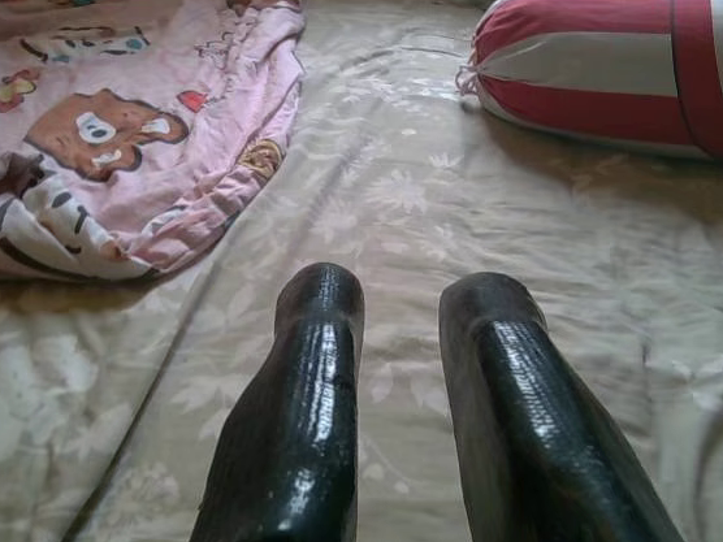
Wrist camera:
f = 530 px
| extra camera distance point 21,65 compared to point 121,420 | 43.1 cm |
| estimated depth of point 108,395 | 41.7 cm |
| point 646,430 distance to camera | 42.1 cm |
| point 82,343 depth | 45.4 cm |
